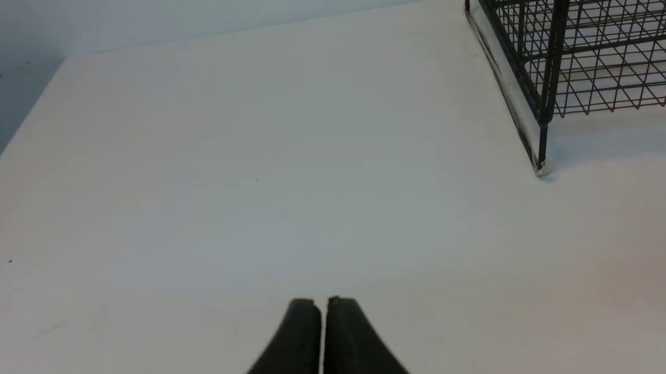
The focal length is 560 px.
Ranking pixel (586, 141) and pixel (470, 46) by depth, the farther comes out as pixel (470, 46).
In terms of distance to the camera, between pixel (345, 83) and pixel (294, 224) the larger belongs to pixel (345, 83).
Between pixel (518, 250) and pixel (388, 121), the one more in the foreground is pixel (518, 250).
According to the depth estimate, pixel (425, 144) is 39.7 cm from the camera.
